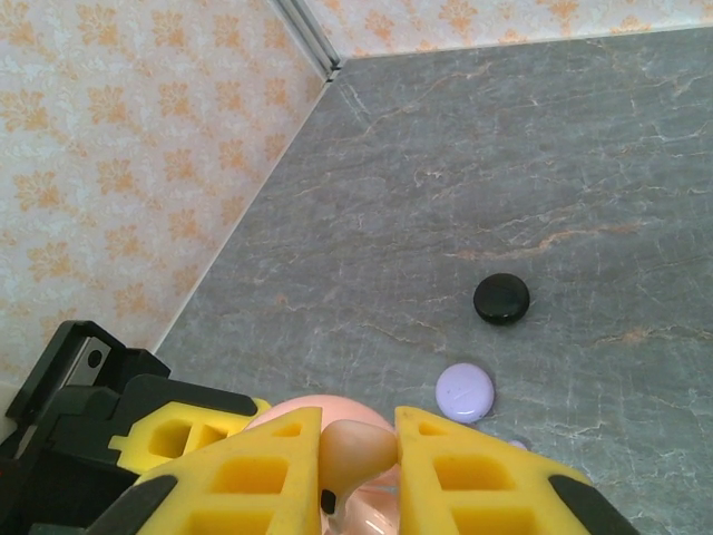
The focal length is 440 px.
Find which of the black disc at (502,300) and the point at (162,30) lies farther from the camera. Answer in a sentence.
I think the point at (162,30).
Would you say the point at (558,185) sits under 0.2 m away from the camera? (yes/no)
no
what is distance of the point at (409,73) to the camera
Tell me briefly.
Maybe 0.655 m.
